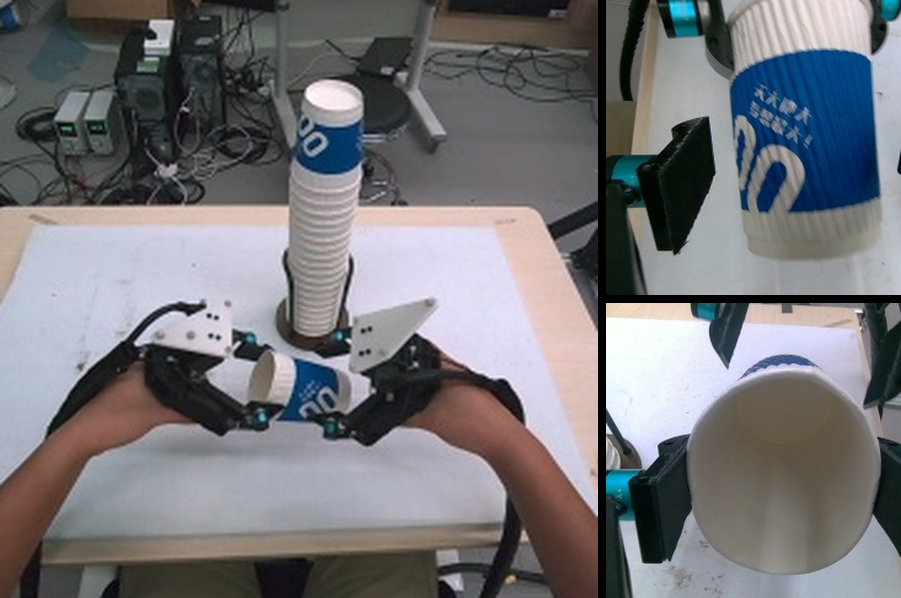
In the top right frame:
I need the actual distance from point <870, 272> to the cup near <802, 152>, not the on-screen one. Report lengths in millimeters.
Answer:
188 mm.
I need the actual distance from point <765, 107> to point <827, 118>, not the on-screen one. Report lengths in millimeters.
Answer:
21 mm.
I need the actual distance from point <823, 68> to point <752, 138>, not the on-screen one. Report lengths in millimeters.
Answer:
33 mm.
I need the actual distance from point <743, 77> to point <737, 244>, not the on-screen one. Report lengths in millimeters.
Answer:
164 mm.
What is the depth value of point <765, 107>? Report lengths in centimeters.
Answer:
8.8 cm.
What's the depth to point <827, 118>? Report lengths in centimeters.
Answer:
8.3 cm.
